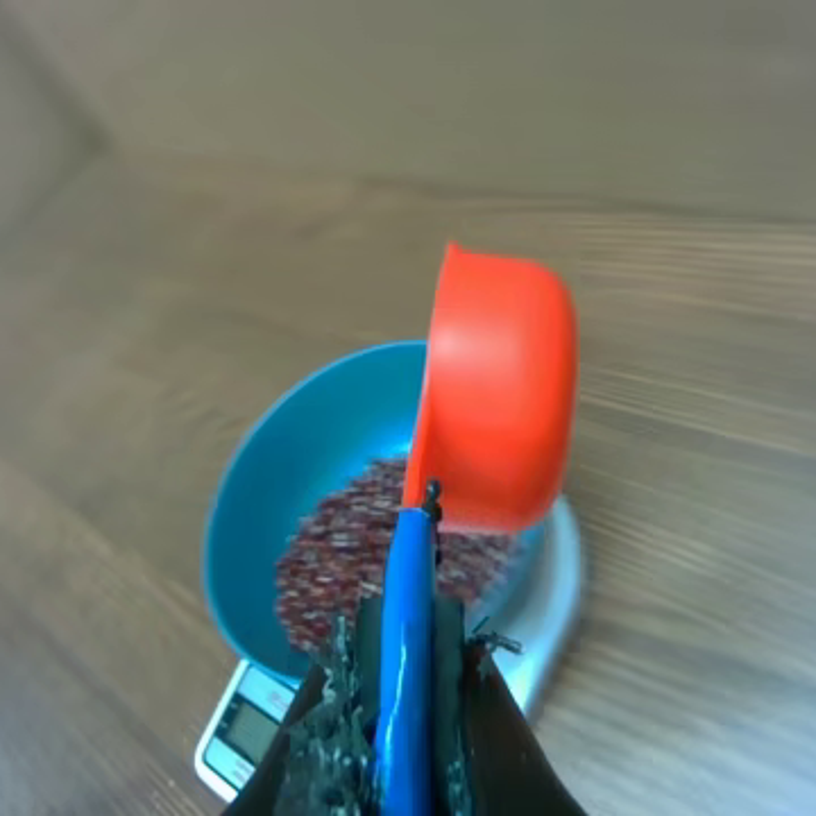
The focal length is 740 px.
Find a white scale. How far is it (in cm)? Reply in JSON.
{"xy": [538, 619], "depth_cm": 33.8}
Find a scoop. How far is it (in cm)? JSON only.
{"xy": [497, 395], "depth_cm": 14.0}
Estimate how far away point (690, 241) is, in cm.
47.3
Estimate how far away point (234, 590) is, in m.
0.341
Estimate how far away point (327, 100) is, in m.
0.608
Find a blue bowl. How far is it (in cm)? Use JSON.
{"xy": [336, 422], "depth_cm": 39.3}
